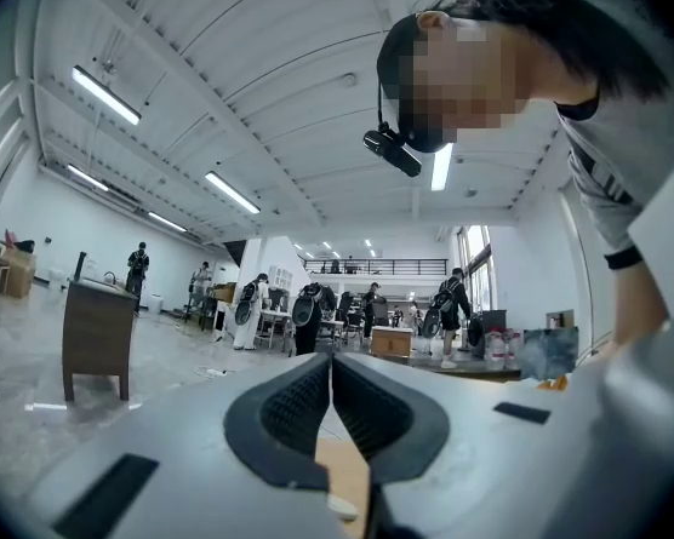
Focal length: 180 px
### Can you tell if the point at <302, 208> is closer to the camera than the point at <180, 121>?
No

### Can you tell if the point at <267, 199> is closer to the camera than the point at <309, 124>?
No

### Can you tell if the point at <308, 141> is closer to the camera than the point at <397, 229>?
Yes

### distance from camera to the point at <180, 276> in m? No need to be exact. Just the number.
4.5

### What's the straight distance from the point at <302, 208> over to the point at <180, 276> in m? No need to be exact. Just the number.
4.6

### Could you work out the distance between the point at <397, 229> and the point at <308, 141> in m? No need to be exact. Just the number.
2.3

